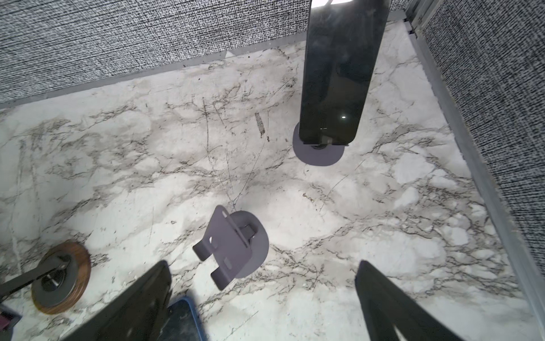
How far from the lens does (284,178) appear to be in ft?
1.010

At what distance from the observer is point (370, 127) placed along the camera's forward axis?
315 millimetres

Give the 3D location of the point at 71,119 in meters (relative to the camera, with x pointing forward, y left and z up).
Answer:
(0.395, 0.402, 0.089)

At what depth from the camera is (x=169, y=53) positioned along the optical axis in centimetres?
37.3

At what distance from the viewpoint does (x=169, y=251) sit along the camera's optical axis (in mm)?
296

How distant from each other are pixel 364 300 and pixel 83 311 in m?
0.401

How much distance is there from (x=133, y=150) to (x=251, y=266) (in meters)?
0.289

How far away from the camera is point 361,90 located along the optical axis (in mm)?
211

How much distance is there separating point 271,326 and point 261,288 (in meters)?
0.044

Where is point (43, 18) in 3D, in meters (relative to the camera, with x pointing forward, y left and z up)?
(0.293, 0.343, 0.211)

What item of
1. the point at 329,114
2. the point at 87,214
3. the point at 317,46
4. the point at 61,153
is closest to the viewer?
the point at 317,46

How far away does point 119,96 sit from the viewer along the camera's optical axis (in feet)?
1.300

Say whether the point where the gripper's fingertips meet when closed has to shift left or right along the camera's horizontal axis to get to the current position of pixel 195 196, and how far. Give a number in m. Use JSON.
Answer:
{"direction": "left", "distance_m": 0.116}

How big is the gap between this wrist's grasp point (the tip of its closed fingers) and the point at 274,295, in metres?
0.204

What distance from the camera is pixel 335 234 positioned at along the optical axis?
276mm

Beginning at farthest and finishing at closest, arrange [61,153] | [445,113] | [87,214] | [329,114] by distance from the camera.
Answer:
[61,153], [87,214], [445,113], [329,114]

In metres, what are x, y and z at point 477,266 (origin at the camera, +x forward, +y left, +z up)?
(0.247, -0.275, -0.122)

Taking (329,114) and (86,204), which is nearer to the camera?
(329,114)

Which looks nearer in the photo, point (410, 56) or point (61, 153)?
point (410, 56)

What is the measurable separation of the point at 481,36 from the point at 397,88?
13.2 cm

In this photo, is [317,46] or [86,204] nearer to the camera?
[317,46]

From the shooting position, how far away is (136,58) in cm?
36.6

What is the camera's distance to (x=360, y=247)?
10.53 inches

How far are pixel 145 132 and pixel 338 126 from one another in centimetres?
34.5

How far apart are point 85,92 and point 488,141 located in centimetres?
76.9

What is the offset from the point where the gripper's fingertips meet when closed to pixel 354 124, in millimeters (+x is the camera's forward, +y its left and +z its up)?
(137, -109, 97)

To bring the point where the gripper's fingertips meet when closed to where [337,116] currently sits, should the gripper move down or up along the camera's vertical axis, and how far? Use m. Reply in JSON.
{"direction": "up", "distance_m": 0.106}
